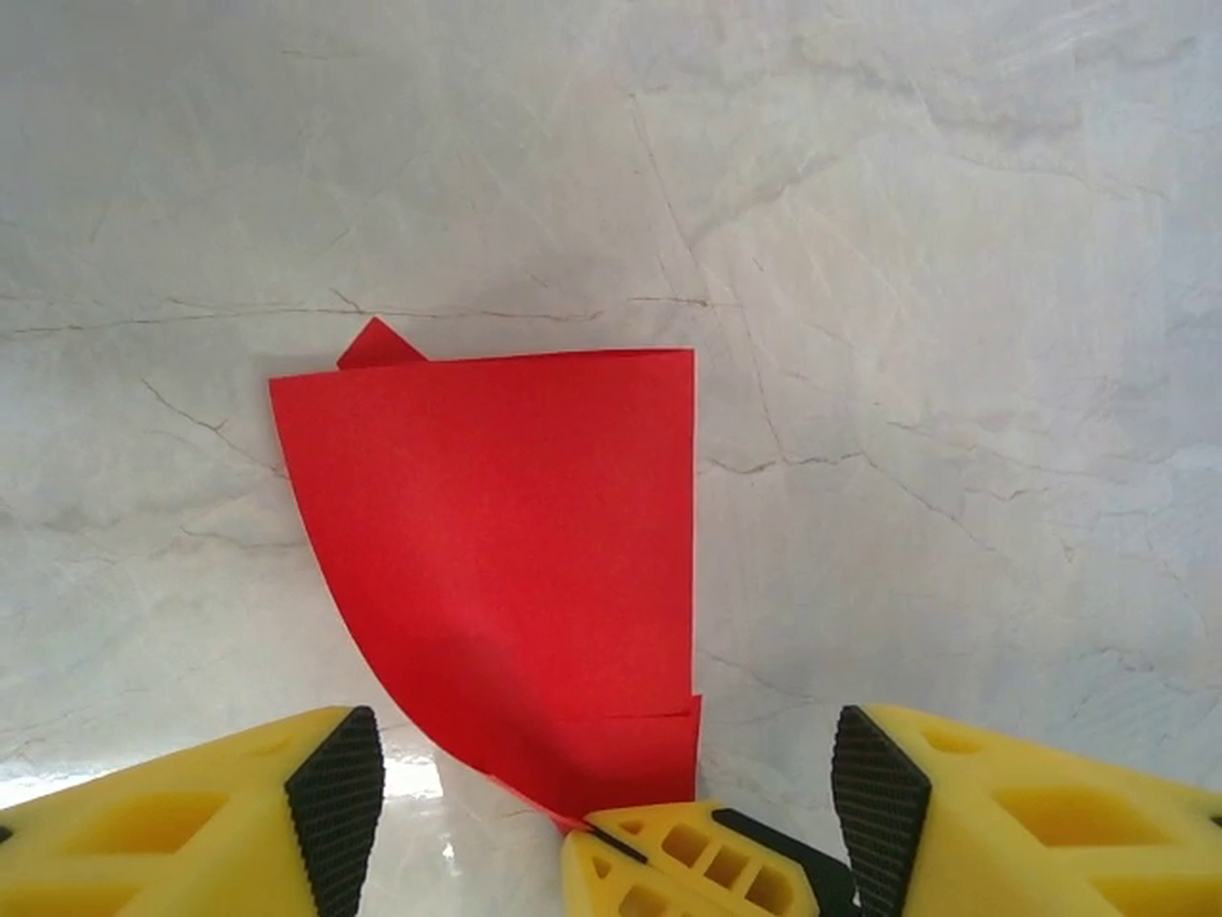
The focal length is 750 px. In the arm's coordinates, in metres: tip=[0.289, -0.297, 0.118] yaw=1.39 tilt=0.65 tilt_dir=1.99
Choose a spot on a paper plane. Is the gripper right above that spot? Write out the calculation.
Paper plane: at (506, 554)
Where the gripper would land: (382, 579)
Offset right in the picture ≈ 0.031 m
Offset up in the picture ≈ 0.002 m
Picture right, in the arm's axes = (cos(yaw), sin(yaw)) = (cos(1.39), sin(1.39)) = (0.180, 0.984)
Picture up, in the arm's axes = (-sin(yaw), cos(yaw)) = (-0.984, 0.180)
Move = offset right × picture right + offset up × picture up = 0.031 × (0.180, 0.984) + 0.002 × (-0.984, 0.180) = (0.004, 0.031) m
Target = tip + move = (0.289, -0.297) + (0.004, 0.031) = (0.293, -0.266) m
Length of the move = √(0.004² + 0.031²) = 0.031 m
Lined up (within 0.02 m)? 0.031 ≥ 0.02, so no
